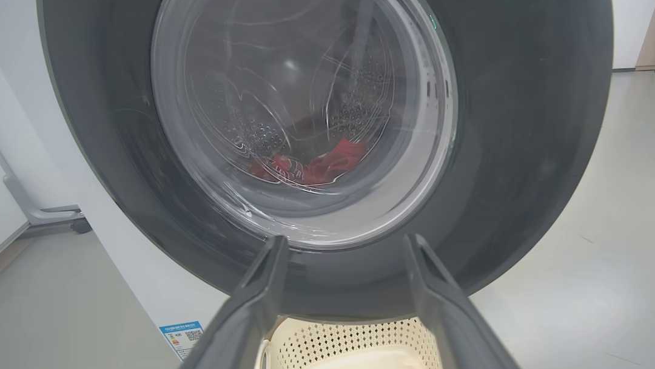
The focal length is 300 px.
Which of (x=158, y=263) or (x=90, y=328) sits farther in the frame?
(x=90, y=328)

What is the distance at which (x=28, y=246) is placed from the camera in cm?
88.6

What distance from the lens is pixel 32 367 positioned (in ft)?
1.808

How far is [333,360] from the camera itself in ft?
1.648

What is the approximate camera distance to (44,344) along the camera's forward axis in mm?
597

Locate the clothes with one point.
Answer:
[316, 165]

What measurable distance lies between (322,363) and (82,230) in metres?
0.897

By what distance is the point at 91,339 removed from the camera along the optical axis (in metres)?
0.603

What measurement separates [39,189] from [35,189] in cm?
1.2

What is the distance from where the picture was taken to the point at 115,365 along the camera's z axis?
0.548 meters

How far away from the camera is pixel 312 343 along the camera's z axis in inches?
18.87

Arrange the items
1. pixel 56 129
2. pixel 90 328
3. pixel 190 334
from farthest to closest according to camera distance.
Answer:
pixel 90 328
pixel 190 334
pixel 56 129

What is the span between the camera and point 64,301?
2.295 ft

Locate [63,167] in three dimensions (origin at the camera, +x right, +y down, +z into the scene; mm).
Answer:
(-290, -19, 330)

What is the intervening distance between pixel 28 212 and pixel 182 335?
2.856 feet

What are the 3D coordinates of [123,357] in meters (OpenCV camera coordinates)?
(-0.408, 0.343, 0.564)

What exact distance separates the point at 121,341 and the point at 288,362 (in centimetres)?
39.7
